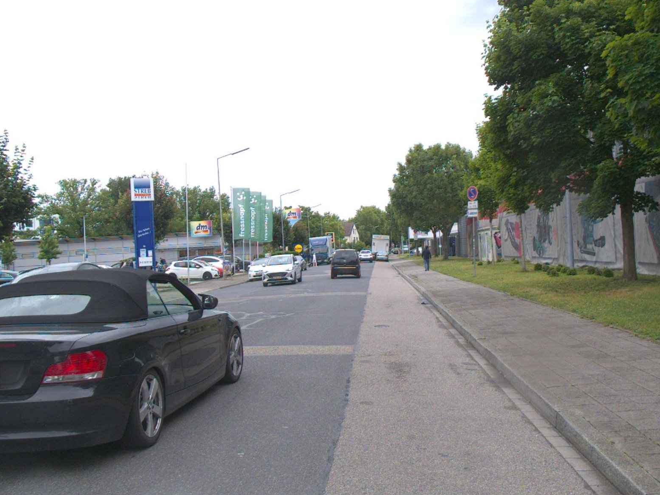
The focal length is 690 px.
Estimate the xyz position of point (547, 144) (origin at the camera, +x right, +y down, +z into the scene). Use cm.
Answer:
(564, -254, 1774)

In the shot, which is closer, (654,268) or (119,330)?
(119,330)

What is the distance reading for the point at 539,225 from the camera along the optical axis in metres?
37.9

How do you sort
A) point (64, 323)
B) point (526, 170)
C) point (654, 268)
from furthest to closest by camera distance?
point (654, 268) > point (526, 170) > point (64, 323)

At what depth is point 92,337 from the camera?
4.86 m

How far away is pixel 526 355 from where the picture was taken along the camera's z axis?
8.93 metres

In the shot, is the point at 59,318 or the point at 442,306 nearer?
the point at 59,318

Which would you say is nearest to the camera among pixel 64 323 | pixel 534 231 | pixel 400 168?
pixel 64 323

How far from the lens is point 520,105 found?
695 inches

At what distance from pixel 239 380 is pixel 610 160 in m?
14.2

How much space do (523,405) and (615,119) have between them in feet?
18.6

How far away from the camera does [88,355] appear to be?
15.2 feet

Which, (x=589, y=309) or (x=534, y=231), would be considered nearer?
(x=589, y=309)

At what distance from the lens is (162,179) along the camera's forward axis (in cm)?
4033

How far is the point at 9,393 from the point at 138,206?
1401 inches

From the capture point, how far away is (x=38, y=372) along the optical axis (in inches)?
172

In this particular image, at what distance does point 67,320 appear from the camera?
193 inches

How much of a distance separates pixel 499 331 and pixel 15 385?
862 centimetres

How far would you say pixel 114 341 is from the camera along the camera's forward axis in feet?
16.4

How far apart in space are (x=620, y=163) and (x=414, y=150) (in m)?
48.8

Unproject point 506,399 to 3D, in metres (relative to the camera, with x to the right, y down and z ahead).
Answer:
(1.88, 1.54, 7.29)

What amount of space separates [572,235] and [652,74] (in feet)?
65.1

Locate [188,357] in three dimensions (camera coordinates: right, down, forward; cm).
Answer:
(-129, 95, 630)
